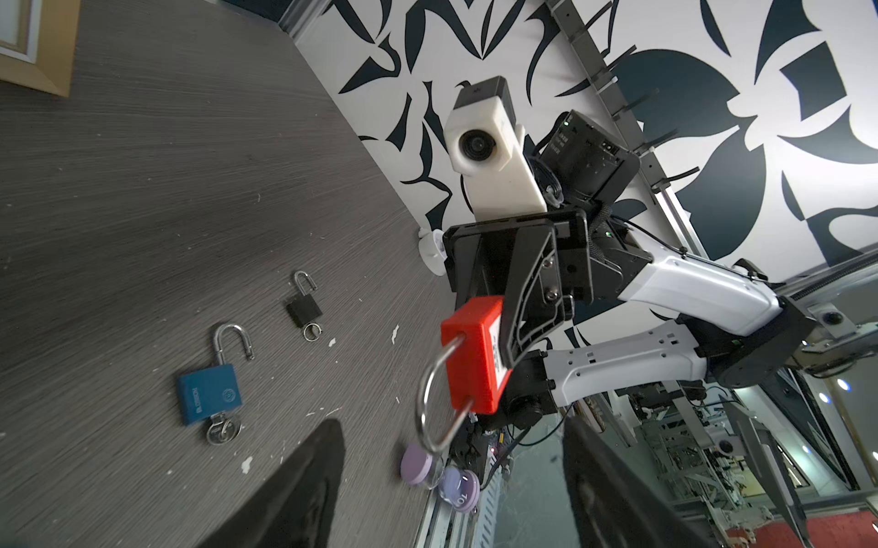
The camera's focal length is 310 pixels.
tool tip to the red padlock at (474, 354) along axis: 3.7 cm
the red padlock at (474, 354) L-R distance from jaws: 1.2 cm right
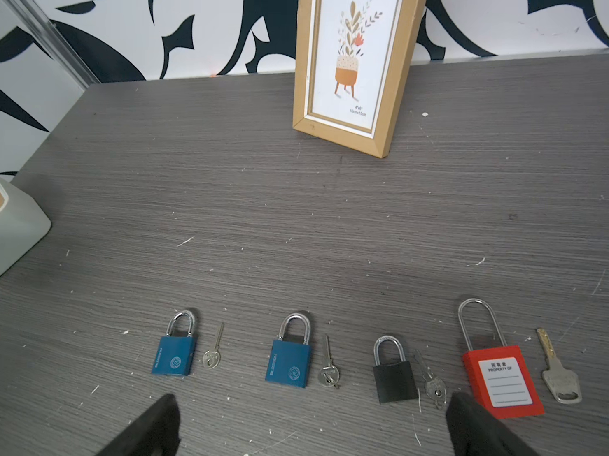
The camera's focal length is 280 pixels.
tool tip to the red padlock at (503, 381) along axis: 8.0 cm
the red padlock L-R distance from jaws: 14.3 cm right
